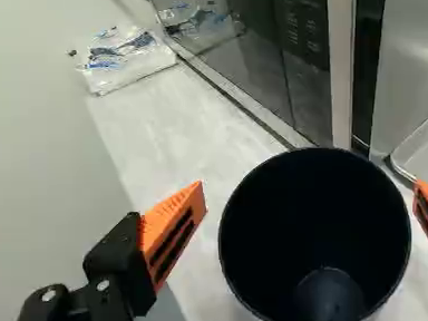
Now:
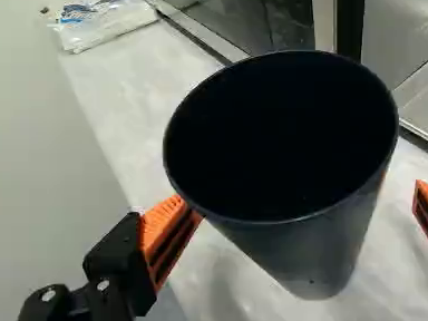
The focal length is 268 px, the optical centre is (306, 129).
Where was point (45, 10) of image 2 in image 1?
[73, 53]
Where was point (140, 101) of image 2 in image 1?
[162, 146]
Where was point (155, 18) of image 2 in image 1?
[175, 61]
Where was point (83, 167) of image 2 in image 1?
[96, 196]
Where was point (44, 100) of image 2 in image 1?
[65, 134]
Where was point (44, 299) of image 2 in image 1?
on the gripper
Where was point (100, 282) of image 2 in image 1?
on the gripper
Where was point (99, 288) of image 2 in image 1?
on the gripper
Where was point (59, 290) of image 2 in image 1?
on the gripper
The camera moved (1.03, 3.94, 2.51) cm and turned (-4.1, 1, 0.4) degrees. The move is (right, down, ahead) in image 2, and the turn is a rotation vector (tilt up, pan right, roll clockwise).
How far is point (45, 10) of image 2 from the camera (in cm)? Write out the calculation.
Match in image 1: (73, 53)
Lens distortion: too large to triangulate
Estimated depth ≈ 53.1 cm
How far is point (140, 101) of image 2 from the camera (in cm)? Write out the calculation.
Match in image 1: (162, 146)
Lens distortion: small
Corrected for the turn = (162, 146) rotated by (4.1, -1, -0.4) degrees = (156, 128)
Parallax in y = 128 - 101 = 27 px
Pixels from centre = 128 - 129 = -1 px
Depth = (focal length · move down - pixels from centre · move ahead) / parallax = (268 · 3.94 - (-1) · 2.51) / 27 = (1055.92 - (-2.51)) / 27 = 1058.43 / 27 = 39.2 cm
